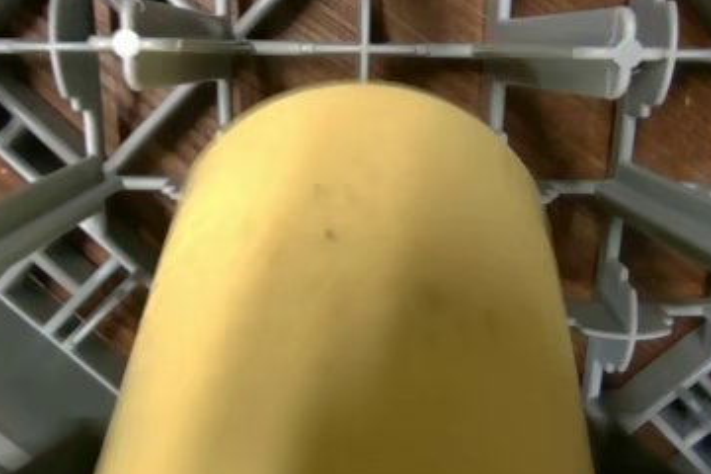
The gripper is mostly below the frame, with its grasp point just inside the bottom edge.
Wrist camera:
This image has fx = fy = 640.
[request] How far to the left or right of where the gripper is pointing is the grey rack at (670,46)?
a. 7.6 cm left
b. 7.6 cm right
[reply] b
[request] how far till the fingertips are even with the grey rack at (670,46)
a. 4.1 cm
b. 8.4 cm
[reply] b
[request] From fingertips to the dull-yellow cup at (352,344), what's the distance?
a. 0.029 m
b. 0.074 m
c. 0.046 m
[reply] a
